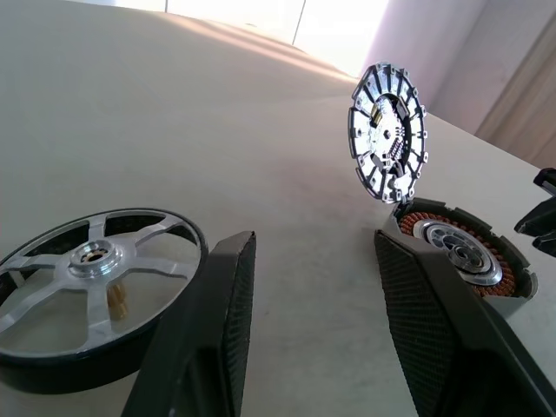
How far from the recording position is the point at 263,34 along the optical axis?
33.02 inches

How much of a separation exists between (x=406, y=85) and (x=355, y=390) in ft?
0.639

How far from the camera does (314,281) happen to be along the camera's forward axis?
0.208m

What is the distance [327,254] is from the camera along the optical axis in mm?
232

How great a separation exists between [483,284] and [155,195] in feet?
0.703

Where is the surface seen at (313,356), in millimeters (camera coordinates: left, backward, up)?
(-15, -166, -71)

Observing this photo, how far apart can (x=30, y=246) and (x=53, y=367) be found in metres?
0.065

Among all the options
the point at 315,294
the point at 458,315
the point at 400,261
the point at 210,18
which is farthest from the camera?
the point at 210,18

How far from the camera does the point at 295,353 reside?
164 mm

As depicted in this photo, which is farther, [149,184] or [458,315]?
[149,184]

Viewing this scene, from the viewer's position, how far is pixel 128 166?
0.243 meters

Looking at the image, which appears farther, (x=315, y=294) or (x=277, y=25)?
(x=277, y=25)

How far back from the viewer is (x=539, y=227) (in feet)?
0.639

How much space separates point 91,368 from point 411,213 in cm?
21.9

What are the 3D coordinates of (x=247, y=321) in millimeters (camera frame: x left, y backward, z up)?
(10, -95, -31)

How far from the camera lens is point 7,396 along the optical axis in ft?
0.376

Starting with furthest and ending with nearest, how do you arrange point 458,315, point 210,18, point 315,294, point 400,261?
point 210,18, point 315,294, point 400,261, point 458,315

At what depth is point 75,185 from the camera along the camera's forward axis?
0.210m

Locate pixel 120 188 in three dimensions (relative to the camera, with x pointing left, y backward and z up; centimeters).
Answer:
(10.5, -22.0, 1.5)

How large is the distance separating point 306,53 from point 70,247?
77.1 centimetres

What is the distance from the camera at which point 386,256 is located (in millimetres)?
97

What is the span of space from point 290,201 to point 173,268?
0.151m

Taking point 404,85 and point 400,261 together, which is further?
point 404,85
